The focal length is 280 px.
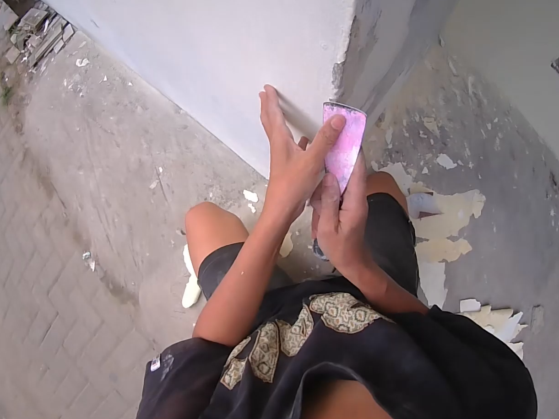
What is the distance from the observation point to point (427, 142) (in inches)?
31.22

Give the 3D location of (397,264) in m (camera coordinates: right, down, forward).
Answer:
(0.246, 0.113, 0.542)

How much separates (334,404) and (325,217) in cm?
18.9

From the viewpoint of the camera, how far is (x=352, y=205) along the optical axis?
293 mm

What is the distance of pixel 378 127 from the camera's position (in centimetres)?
79.9

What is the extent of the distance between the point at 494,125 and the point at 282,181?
0.960 metres

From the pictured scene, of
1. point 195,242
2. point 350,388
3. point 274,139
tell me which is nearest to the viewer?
point 350,388

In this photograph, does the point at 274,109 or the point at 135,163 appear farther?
the point at 135,163

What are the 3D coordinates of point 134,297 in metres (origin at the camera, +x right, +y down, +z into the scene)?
(-0.517, 0.318, 0.879)

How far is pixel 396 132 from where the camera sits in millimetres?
807

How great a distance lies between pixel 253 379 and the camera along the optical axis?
0.244 metres

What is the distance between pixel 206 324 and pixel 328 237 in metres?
0.185

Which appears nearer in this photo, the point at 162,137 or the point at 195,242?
the point at 195,242

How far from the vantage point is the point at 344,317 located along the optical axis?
297mm

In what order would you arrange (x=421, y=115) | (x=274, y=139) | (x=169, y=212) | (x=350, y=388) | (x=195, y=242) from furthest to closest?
(x=169, y=212), (x=421, y=115), (x=195, y=242), (x=274, y=139), (x=350, y=388)

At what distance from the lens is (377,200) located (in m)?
0.638

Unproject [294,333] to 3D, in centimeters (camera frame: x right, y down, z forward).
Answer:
(2.0, 15.3, 32.6)

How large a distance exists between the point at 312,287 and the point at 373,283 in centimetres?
17.3

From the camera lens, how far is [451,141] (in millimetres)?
783

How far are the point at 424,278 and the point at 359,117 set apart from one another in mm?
686

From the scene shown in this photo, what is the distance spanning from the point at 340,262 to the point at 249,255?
10.4cm

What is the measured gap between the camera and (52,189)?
38.40 inches
